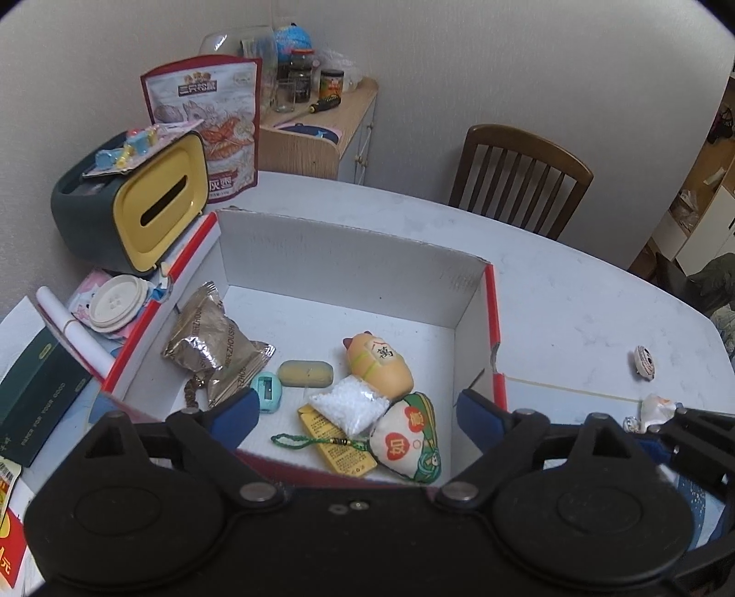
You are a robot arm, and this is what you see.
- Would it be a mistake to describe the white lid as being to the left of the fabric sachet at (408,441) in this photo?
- No.
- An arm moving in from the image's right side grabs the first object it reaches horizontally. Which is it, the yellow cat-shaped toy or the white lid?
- The yellow cat-shaped toy.
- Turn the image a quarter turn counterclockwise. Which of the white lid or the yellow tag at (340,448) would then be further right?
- The yellow tag.
